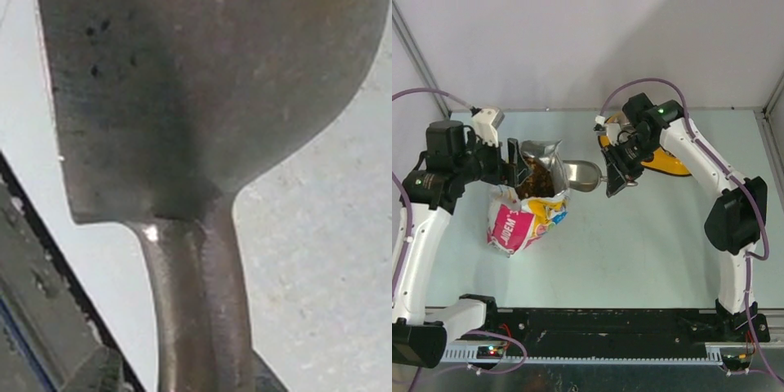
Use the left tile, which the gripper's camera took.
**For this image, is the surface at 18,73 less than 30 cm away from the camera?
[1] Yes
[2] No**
[2] No

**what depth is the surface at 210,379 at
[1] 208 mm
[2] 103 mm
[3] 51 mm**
[2] 103 mm

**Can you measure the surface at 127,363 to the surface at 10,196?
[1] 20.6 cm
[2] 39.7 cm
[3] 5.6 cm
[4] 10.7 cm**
[4] 10.7 cm

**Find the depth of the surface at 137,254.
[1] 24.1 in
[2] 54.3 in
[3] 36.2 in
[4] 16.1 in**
[4] 16.1 in

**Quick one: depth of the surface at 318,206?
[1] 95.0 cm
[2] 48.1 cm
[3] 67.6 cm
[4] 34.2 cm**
[4] 34.2 cm

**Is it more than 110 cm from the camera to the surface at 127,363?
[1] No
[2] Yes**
[1] No

